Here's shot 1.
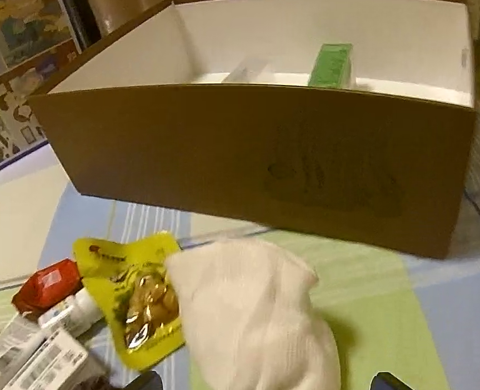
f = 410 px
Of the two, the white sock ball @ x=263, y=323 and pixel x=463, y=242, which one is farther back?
pixel x=463, y=242
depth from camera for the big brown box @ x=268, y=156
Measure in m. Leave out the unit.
0.262
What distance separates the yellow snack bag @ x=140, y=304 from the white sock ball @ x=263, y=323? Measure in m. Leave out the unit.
0.110
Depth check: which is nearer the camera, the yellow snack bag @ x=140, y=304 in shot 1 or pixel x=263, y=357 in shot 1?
pixel x=263, y=357 in shot 1
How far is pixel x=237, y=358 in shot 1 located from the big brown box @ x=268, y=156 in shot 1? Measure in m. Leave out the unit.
0.128
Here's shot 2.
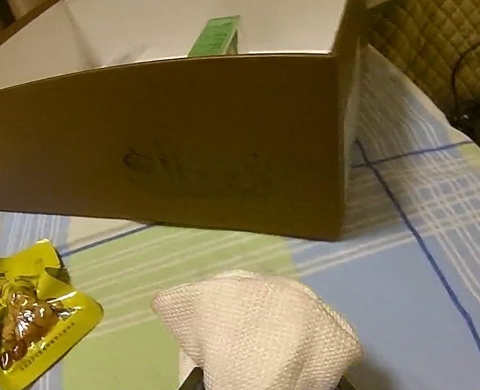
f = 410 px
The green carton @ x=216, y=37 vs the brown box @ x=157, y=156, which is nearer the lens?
brown box
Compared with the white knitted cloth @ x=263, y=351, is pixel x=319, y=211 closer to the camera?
no
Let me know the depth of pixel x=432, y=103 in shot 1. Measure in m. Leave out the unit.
0.187
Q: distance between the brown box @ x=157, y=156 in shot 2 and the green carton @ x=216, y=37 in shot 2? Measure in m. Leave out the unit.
0.165
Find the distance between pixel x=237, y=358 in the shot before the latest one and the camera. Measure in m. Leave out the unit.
0.186
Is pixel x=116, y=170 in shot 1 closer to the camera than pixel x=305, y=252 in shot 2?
no
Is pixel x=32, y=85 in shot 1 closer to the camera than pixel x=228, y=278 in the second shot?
no
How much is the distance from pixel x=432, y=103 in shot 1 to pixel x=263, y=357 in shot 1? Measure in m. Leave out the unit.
0.149
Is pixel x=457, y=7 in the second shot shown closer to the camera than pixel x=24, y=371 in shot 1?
no
